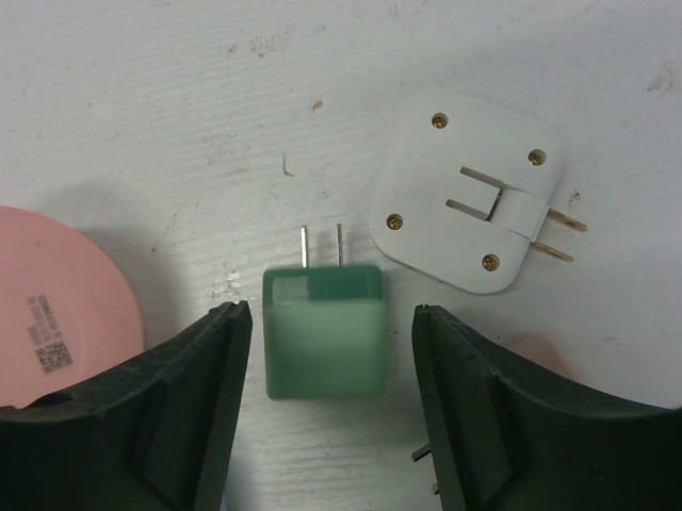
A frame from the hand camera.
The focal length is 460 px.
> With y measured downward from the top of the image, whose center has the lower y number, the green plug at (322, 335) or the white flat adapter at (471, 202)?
the white flat adapter
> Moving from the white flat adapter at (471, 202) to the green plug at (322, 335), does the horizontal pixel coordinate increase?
no
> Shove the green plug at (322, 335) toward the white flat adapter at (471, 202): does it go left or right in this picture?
right
